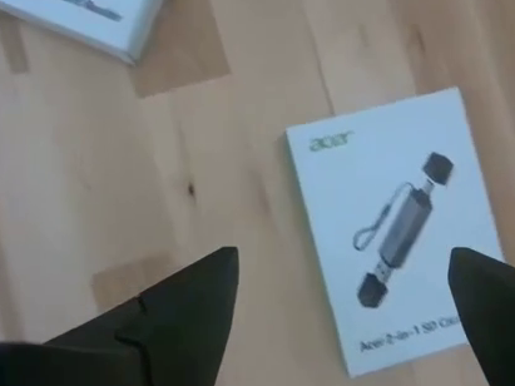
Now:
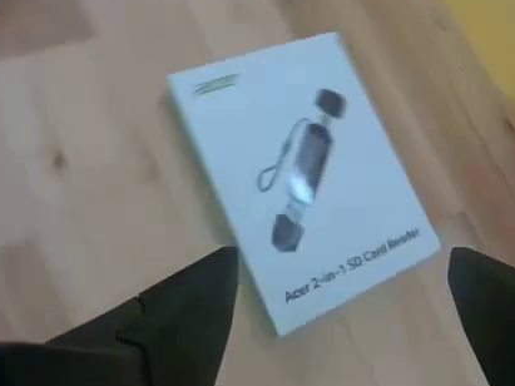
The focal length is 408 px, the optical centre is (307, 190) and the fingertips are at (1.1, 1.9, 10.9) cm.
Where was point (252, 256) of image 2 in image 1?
[338, 307]
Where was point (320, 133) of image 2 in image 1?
[420, 199]
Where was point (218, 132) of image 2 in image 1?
[325, 189]
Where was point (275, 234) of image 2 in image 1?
[362, 291]
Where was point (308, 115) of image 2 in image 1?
[413, 180]
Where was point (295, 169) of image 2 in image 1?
[390, 234]
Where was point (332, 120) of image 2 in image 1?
[435, 187]
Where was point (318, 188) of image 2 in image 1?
[409, 253]
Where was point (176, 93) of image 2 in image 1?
[290, 147]
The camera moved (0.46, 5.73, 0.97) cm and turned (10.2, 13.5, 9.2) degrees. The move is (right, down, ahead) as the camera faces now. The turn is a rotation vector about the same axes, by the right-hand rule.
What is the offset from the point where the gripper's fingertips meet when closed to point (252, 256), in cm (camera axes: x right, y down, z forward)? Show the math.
In image 1: (338, 307)
Lens distortion: small
Corrected for the turn = (338, 307) rotated by (-10.2, -13.5, -9.2) degrees = (266, 392)
Disparity in y = 392 - 256 = 136 px
Pixels from centre = 392 - 190 = 202 px
Depth = (focal length * move down - pixels from centre * move ahead) / disparity = (408 * 5.73 - 202 * 0.97) / 136 = (2337.84 - 195.94) / 136 = 2141.9 / 136 = 15.7 cm
Right of the camera = (x - centre x) * depth / focal length = (252 - 307) * 15.7 / 408 = -2.1 cm
Down from the camera = (y - centre y) * depth / focal length = (256 - 190) * 15.7 / 408 = 2.5 cm
From the fingertips = (right, down, depth) - fingertips = (-2.1, 2.5, 15.7) - (1.1, 1.9, 10.9) = (-3.2, 0.6, 4.8) cm
Between the fingers? no
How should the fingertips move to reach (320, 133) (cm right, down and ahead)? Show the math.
In image 1: (420, 199)
Lens distortion: small
Corrected for the turn = (420, 199) rotated by (-10.2, -13.5, -9.2) degrees = (328, 261)
Disparity in y = 261 - 133 = 128 px
Pixels from centre = 261 - 190 = 71 px
Depth = (focal length * move down - pixels from centre * move ahead) / disparity = (408 * 5.73 - 71 * 0.97) / 128 = (2337.84 - 68.87) / 128 = 2268.97 / 128 = 17.7 cm
Right of the camera = (x - centre x) * depth / focal length = (320 - 307) * 17.7 / 408 = 0.6 cm
Down from the camera = (y - centre y) * depth / focal length = (133 - 190) * 17.7 / 408 = -2.5 cm
From the fingertips = (right, down, depth) - fingertips = (0.6, -2.5, 17.7) - (1.1, 1.9, 10.9) = (-0.5, -4.4, 6.8) cm
Between the fingers? no
